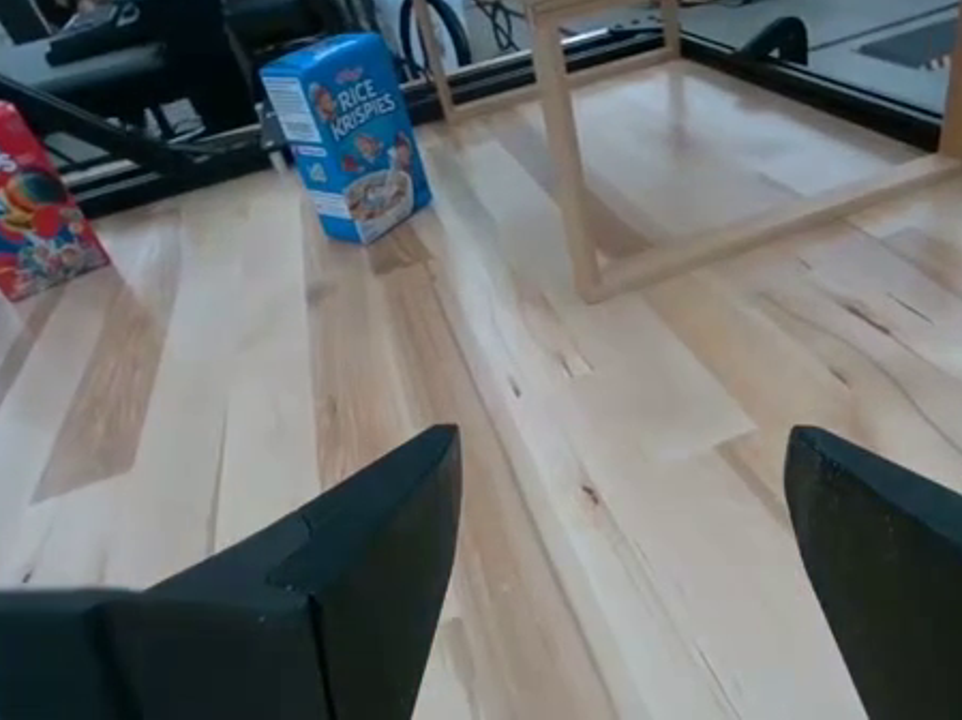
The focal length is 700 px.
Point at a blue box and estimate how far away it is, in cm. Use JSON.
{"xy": [352, 140], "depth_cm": 45.8}
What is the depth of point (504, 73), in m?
0.742
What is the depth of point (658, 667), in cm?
20.8
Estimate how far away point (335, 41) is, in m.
0.454
